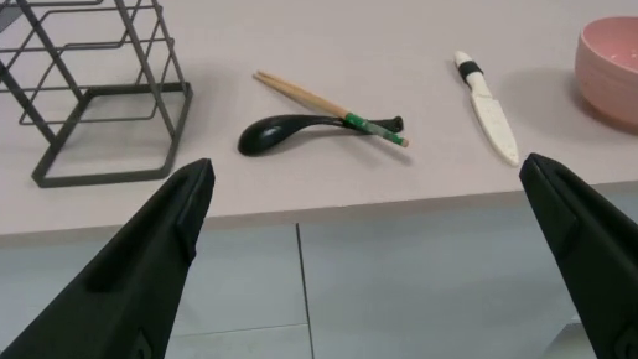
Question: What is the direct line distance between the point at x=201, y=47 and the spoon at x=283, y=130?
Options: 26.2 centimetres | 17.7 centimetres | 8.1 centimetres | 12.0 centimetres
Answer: 26.2 centimetres

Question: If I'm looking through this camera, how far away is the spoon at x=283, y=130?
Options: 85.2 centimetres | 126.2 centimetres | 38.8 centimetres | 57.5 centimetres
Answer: 38.8 centimetres

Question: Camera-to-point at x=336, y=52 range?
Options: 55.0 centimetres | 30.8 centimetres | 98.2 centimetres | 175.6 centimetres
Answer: 55.0 centimetres

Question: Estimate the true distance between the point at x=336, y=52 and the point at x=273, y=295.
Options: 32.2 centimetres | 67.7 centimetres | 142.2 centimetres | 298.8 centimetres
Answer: 32.2 centimetres

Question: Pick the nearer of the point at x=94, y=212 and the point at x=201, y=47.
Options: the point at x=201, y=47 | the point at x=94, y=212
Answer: the point at x=94, y=212

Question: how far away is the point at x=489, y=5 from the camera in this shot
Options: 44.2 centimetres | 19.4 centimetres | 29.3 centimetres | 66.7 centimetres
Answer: 66.7 centimetres

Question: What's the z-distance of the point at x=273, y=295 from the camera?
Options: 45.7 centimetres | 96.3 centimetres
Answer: 45.7 centimetres

